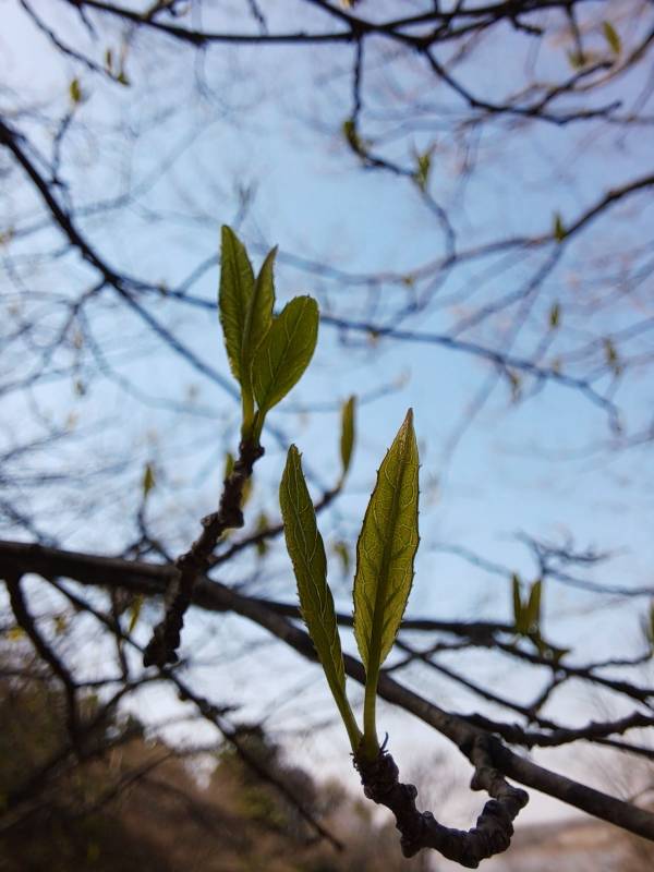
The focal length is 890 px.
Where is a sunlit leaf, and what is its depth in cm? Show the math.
Position in the image: (314, 582)
Edges: (290, 447), (353, 748)
Size in the image = √((353 - 290)² + (748 - 447)²) = 308 px
Actual size ≈ 4.6 cm
Distance from the camera = focal length · actual size / size in the image = 890 · 4.6 / 308 = 13.3 cm
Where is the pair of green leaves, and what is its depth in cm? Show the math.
Position in the image: (371, 573)
Edges: (354, 750), (410, 410)
Size in the image = √((410 - 354)² + (750 - 410)²) = 345 px
Actual size ≈ 5.2 cm
Distance from the camera = focal length · actual size / size in the image = 890 · 5.2 / 345 = 13.4 cm
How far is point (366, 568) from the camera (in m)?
0.134
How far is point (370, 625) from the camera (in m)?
0.136
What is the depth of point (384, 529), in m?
0.131
